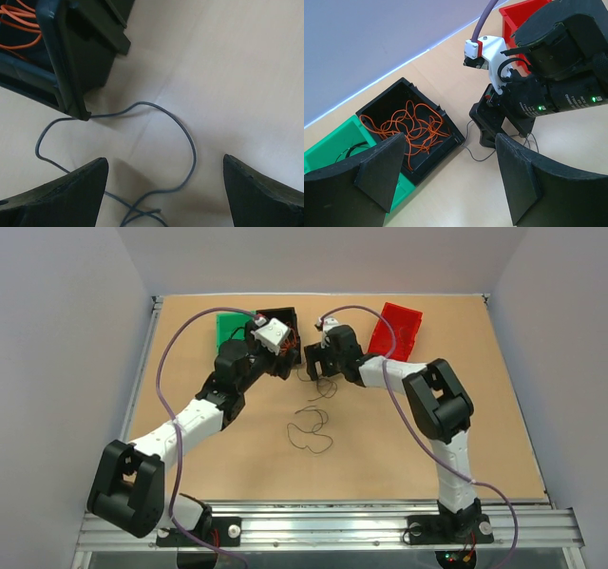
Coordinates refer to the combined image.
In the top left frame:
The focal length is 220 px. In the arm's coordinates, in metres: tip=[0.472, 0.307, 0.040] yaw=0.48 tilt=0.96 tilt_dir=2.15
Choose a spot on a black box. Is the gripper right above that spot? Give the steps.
Black box: at (84, 53)
Where the gripper would land: (166, 160)
Offset right in the image ≈ -0.034 m
Offset up in the image ≈ 0.058 m
Image right, in the arm's axes = (cos(yaw), sin(yaw)) = (cos(0.48), sin(0.48)) = (0.887, 0.462)
Image up, in the arm's axes = (-sin(yaw), cos(yaw)) = (-0.462, 0.887)
Move = offset right · image right + offset up · image up = -0.034 · (0.887, 0.462) + 0.058 · (-0.462, 0.887) = (-0.057, 0.036) m
Target = tip + move = (0.472, 0.307) + (-0.057, 0.036) = (0.415, 0.343) m
Distance to move = √((-0.057)² + 0.036²) = 0.067 m
Lined up (within 0.02 m)? 0.067 ≥ 0.02, so no
